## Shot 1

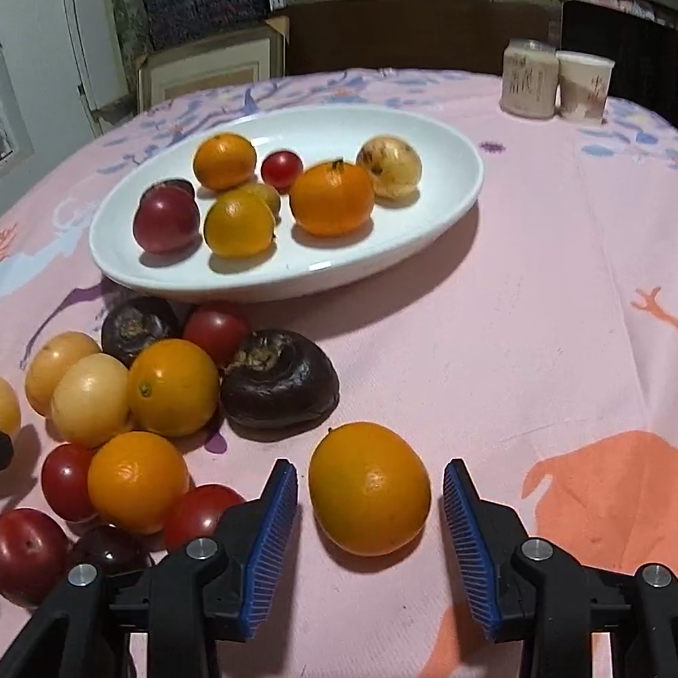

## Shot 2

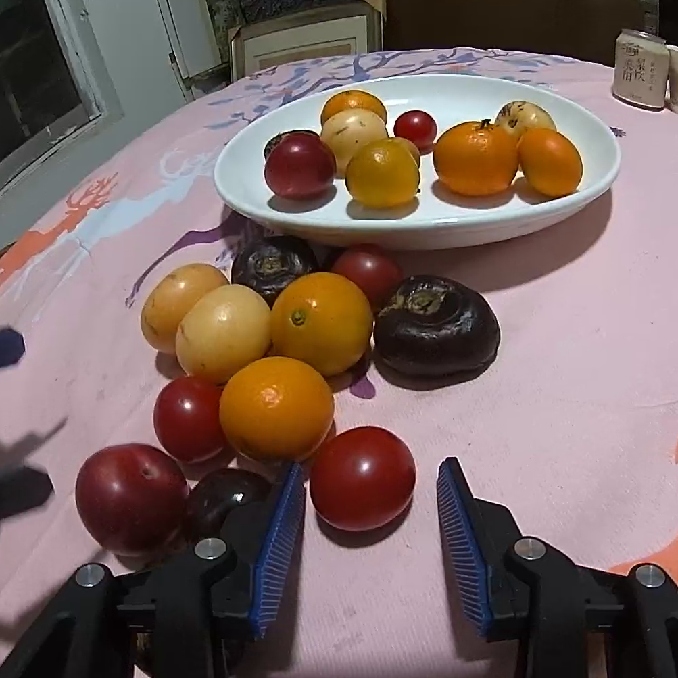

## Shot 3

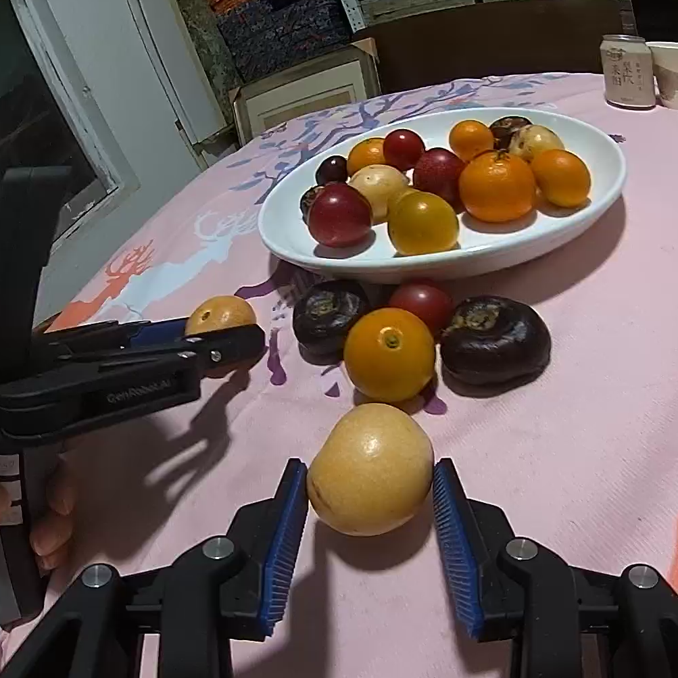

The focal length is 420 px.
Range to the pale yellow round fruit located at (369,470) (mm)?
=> 110 mm
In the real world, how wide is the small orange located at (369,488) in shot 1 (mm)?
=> 34 mm
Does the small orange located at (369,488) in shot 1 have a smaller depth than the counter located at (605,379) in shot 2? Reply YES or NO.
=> YES
